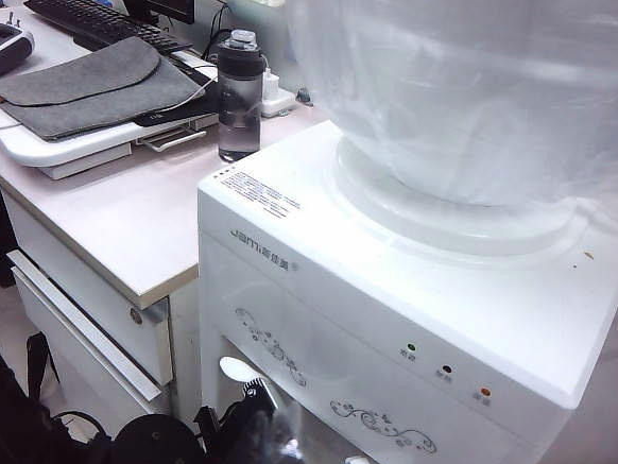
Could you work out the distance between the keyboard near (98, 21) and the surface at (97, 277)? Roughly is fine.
About 70 centimeters

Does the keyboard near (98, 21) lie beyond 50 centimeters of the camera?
Yes

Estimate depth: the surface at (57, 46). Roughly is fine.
About 101 centimeters

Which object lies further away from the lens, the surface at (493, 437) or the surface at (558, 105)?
The surface at (493, 437)

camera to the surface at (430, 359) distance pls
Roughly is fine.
About 29 centimeters

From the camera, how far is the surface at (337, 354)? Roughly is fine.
About 35 centimeters

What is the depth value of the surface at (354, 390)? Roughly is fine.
About 35 centimeters

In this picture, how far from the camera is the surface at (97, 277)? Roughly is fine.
About 66 centimeters

